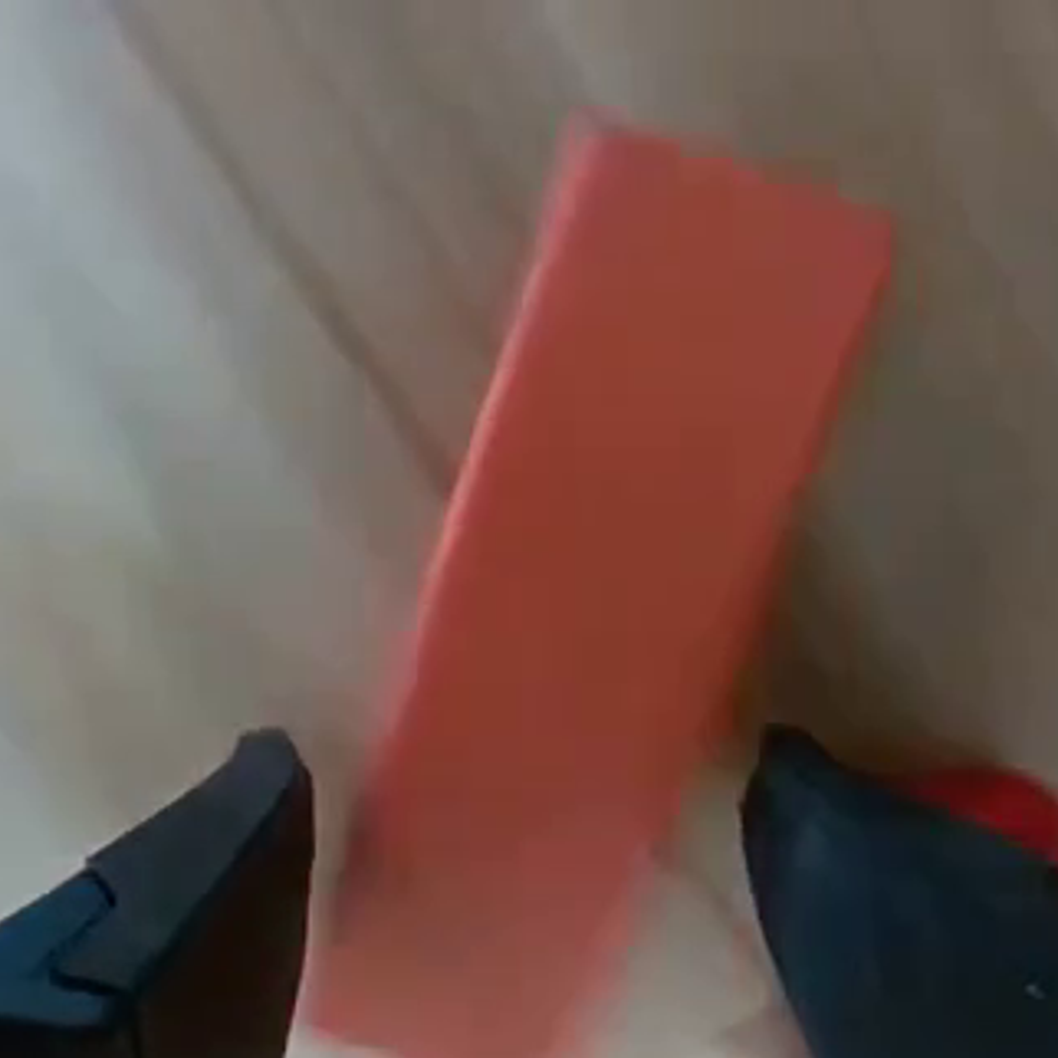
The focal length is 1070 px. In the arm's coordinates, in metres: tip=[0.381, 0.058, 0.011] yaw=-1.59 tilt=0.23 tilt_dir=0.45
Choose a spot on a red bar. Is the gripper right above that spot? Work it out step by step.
Red bar: at (616, 593)
Going straight down, the gripper lands at: (526, 787)
Gap right in the image ≈ 0.009 m
Gap up in the image ≈ 0.021 m
Image right, in the arm's axes = (cos(yaw), sin(yaw)) = (cos(-1.59), sin(-1.59)) = (-0.019, -1.000)
Image up, in the arm's axes = (-sin(yaw), cos(yaw)) = (1.000, -0.019)
Move = gap right × image right + gap up × image up = 0.009 × (-0.019, -1.000) + 0.021 × (1.000, -0.019) = (0.021, -0.009) m
New position = tip + move = (0.381, 0.058) + (0.021, -0.009) = (0.402, 0.049) m
Length of the move = √(0.021² + (-0.009)²) = 0.023 m
Lined up (within 0.02 m)? 0.023 ≥ 0.02, so no
